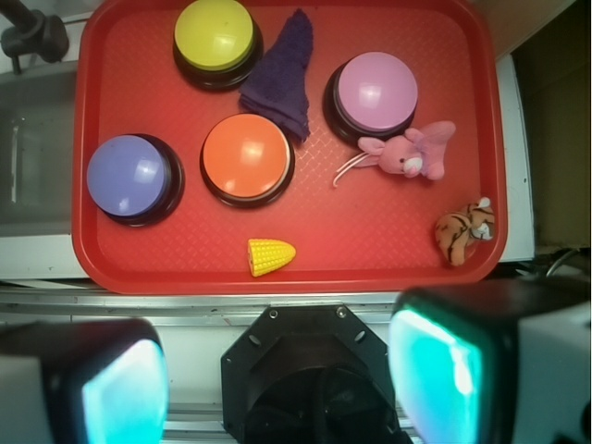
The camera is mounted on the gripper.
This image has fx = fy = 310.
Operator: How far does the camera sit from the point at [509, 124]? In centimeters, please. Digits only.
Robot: 29.8
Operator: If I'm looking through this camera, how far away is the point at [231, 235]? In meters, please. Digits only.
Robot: 0.285
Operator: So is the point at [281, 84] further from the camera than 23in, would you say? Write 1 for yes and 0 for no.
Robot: 0
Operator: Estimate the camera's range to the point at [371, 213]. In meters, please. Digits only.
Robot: 0.286
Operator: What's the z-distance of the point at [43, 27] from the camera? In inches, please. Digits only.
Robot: 10.7
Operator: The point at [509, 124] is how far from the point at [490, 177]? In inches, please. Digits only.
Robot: 2.8
